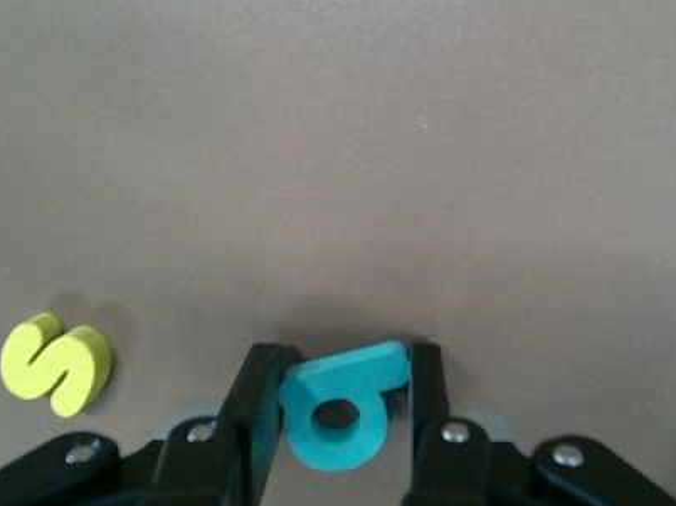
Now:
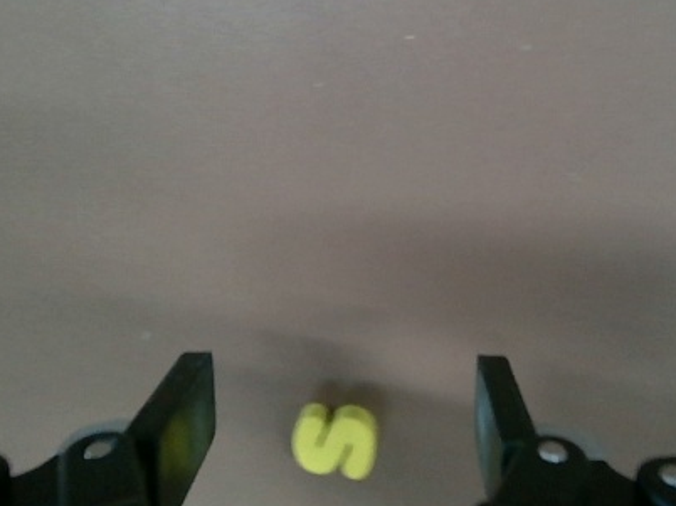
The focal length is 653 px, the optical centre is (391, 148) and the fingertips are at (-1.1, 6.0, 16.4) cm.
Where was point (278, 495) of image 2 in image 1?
out of view
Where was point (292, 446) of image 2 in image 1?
[0, 358]
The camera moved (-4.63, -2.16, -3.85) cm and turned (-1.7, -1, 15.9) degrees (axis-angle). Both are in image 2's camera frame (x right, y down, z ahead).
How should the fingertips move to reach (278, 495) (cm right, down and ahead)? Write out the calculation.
Same point in image 1: out of view, so can't triangulate
Depth ~ 20.9 cm
Right of the camera = (x - centre x) * depth / focal length = (278 - 391) * 20.9 / 653 = -3.6 cm
Down from the camera = (y - centre y) * depth / focal length = (495 - 148) * 20.9 / 653 = 11.1 cm
From the fingertips = (right, down, depth) - fingertips = (-3.6, 11.1, 20.9) - (-1.1, 6.0, 16.4) = (-2.5, 5.1, 4.5) cm
Between the fingers? no
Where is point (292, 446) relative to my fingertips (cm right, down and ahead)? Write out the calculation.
Same point in image 1: (0, 358)
Lens distortion: small
Without the rotation = (0, 358) rotated by (1.7, 1, -15.9) degrees = (87, 430)
Disparity in x = 87 - 292 = -205 px
Pixels from centre = 87 - 391 = -304 px
Depth = (focal length * move right - pixels from centre * move ahead) / disparity = (653 * (-4.63) - (-304) * (-3.85)) / (-205) = (-3023.39 - 1170.4) / (-205) = -4193.79 / (-205) = 20.5 cm
Right of the camera = (x - centre x) * depth / focal length = (292 - 391) * 20.5 / 653 = -3.1 cm
Down from the camera = (y - centre y) * depth / focal length = (446 - 148) * 20.5 / 653 = 9.4 cm
From the fingertips = (right, down, depth) - fingertips = (-3.1, 9.4, 20.5) - (-1.1, 6.0, 16.4) = (-2.0, 3.4, 4.1) cm
Between the fingers? no
